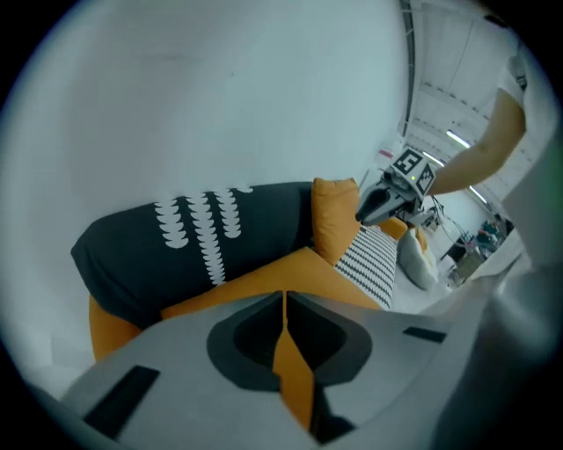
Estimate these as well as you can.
Is the gap between the camera and the spot at (285, 119) smaller than 75 centimeters? Answer yes or no. -> yes
Is the gap between the camera and the spot at (206, 224) smaller than 10 centimeters? Answer yes or no. -> no
Is the gap between the camera and the spot at (336, 187) smaller than 30 centimeters? Answer yes or no. -> no
Is the gap between the camera and the spot at (187, 206) smaller than 17 centimeters? Answer yes or no. -> no
Is the gap between the camera and the spot at (339, 144) smaller than 50 centimeters? Answer yes or no. -> no
Is the gap between the camera and the spot at (222, 287) smaller than 60 centimeters? Answer yes or no. -> yes
How far apart are the spot at (285, 119) and the spot at (187, 206) in real space, point to point (centimeters)? -> I get 37.2 centimeters.
